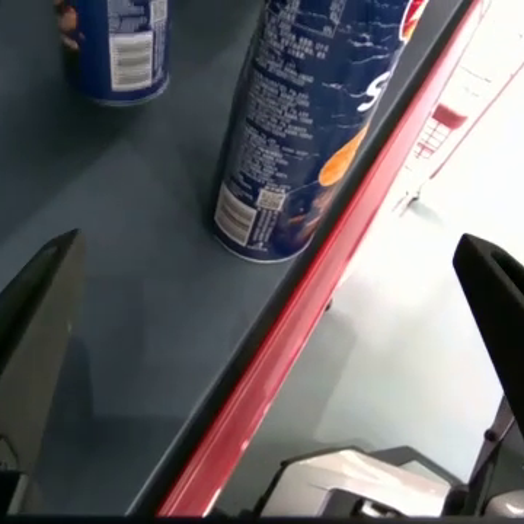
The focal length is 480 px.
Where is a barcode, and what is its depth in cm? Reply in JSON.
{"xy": [233, 213], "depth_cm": 25.3}
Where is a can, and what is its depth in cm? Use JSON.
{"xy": [328, 44], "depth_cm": 16.3}
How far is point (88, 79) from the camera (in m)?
0.265
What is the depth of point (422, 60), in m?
0.403
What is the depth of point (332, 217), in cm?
30.8
